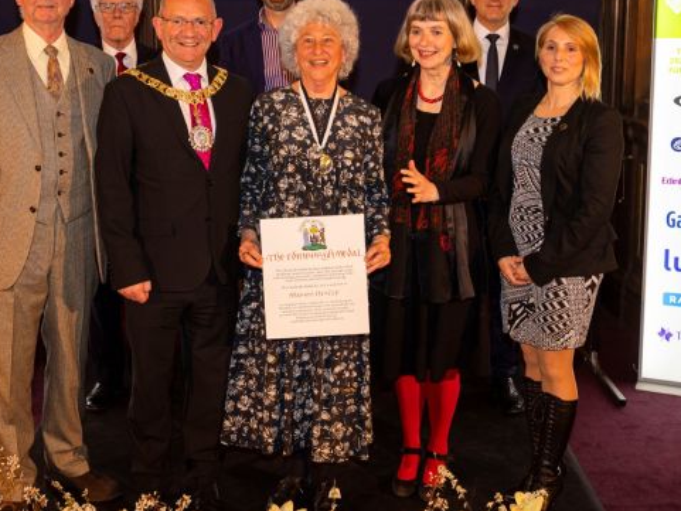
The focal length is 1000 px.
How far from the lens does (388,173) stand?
325 cm

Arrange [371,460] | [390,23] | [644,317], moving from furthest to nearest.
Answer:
1. [390,23]
2. [644,317]
3. [371,460]

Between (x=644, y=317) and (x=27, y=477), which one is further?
(x=644, y=317)

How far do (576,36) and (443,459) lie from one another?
1495 mm

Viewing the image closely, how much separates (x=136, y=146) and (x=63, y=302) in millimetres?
610

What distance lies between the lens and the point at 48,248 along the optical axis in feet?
10.3

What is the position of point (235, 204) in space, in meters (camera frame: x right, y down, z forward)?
(-0.33, -0.16, 3.12)

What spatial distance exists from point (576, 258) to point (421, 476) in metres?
0.97

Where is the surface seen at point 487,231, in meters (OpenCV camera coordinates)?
(0.49, -0.08, 3.39)

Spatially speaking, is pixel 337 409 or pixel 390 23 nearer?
pixel 337 409

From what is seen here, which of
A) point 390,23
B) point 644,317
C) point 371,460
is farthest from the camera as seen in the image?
point 390,23

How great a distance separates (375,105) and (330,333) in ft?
2.69

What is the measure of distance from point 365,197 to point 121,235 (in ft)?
2.51

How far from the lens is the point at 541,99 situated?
3287mm

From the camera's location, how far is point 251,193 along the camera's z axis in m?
3.09

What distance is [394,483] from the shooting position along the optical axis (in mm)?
3462

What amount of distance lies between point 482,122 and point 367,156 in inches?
16.5

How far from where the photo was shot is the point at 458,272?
10.6 ft

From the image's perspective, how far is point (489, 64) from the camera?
14.4ft

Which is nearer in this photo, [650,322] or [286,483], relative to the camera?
[286,483]

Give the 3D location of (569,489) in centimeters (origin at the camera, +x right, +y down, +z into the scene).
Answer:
(81, 82, 359)

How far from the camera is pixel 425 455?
11.9ft

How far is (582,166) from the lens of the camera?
10.1ft
